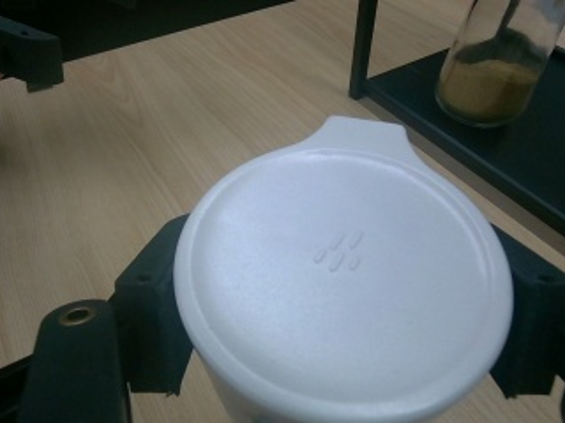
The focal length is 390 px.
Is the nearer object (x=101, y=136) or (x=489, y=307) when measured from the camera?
(x=489, y=307)

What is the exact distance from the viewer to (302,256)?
7.6 cm

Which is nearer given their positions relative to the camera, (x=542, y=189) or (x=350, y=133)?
(x=350, y=133)

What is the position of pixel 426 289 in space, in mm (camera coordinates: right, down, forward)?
(27, 15, 71)

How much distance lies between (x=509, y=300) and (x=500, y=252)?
1.0 centimetres

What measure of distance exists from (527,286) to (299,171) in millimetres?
52

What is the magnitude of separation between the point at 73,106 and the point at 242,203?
15.93 inches

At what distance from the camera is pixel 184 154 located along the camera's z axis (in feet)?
1.159

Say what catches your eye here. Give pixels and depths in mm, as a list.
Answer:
- white flip-top lid [345, 272]: 74 mm

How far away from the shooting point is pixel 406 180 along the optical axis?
0.287ft

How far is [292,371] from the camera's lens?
6.1 cm

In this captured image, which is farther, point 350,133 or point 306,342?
point 350,133

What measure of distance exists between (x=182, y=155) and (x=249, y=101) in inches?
4.12

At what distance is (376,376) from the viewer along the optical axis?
6.1 centimetres

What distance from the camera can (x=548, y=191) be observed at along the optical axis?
28.4 cm

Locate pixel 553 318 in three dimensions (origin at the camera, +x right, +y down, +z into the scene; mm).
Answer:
(51, 20, 71)

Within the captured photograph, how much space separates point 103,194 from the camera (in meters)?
0.321

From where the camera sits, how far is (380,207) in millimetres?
83
